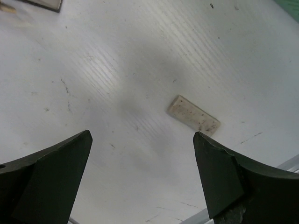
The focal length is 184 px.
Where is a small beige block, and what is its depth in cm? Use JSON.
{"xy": [192, 113], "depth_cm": 18.7}
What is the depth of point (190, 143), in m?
0.21
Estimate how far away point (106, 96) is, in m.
0.19
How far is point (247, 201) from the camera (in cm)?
6.9
